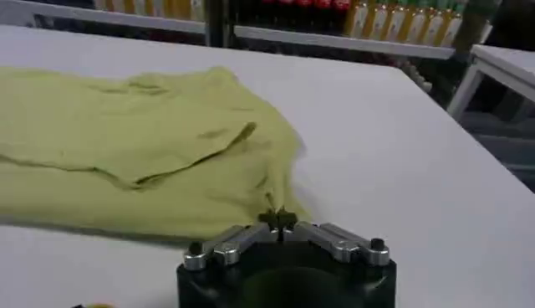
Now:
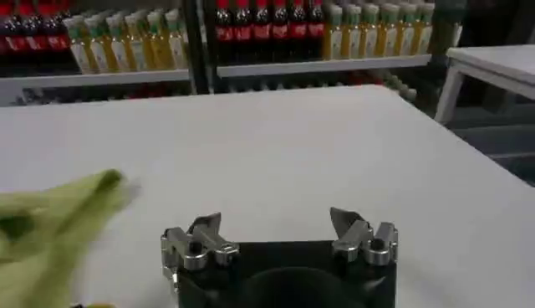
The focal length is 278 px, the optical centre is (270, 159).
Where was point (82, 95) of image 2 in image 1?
[93, 33]
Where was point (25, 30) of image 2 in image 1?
out of view
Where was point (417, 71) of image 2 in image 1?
[436, 64]
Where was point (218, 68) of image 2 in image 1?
[235, 26]
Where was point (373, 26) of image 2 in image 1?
[401, 8]
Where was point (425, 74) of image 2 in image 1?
[442, 69]
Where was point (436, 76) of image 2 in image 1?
[453, 74]
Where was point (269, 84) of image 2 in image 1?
[285, 50]
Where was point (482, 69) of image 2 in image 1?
[503, 71]
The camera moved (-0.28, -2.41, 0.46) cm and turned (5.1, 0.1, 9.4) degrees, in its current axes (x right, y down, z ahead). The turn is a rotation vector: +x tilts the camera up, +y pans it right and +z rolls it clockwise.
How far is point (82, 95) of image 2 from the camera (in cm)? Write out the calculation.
Same point in image 1: (93, 33)
Lens distortion: small
With the camera's turn undone = (93, 33) rotated by (-5.1, -0.1, -9.4) degrees = (82, 91)
Shift in y = 91 − 95 = -4 px, too small to triangulate
Depth by eye ≈ 128.7 cm
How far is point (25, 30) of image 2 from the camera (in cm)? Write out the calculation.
Same point in image 1: out of view, so can't triangulate
Depth by eye ≈ 98.9 cm
